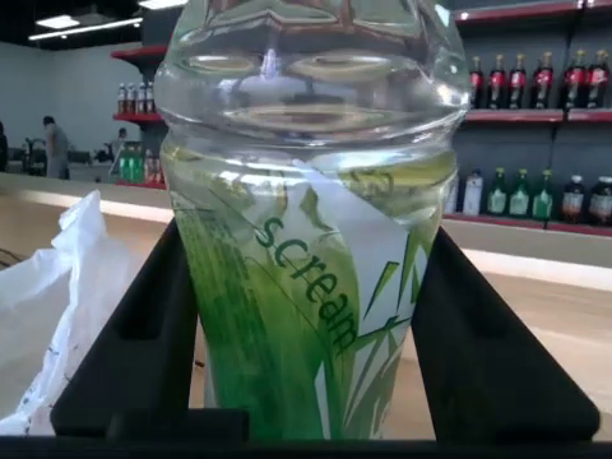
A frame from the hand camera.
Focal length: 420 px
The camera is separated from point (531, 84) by 67.1 in.
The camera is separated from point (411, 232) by 3.3 in.
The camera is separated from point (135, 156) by 95.3 in.
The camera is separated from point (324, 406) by 3.5 in.
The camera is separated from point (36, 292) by 17.7 in.
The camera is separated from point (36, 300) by 17.6 in.
